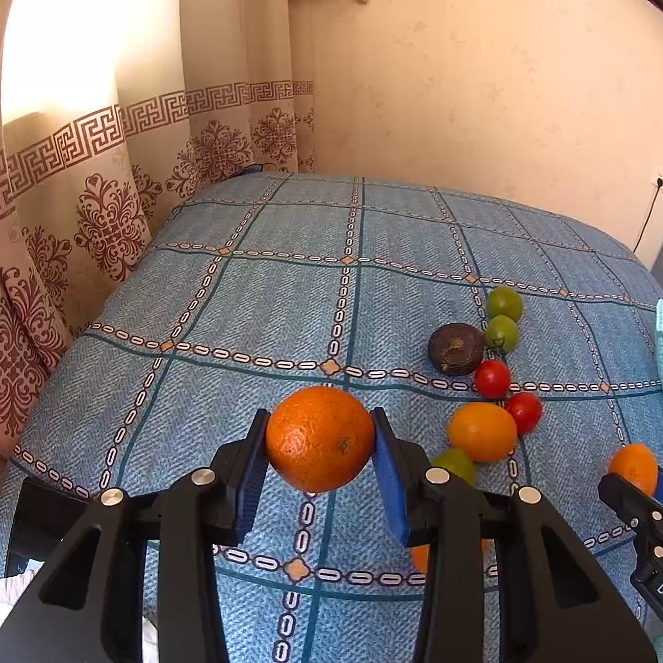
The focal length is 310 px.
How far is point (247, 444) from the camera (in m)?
0.089
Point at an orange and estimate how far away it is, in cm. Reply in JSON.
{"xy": [320, 438], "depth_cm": 9.3}
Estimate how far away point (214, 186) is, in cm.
44.8
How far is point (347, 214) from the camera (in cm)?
36.5
